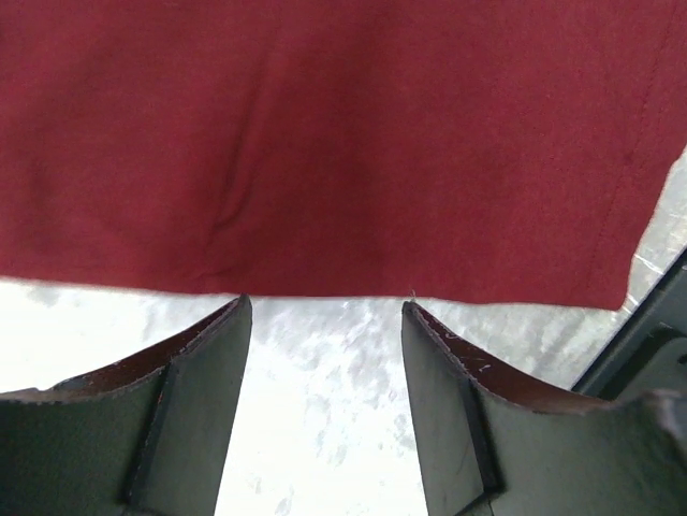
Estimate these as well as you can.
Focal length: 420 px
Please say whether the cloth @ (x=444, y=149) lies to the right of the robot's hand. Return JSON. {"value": true}
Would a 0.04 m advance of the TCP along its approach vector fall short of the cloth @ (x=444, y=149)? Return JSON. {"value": true}
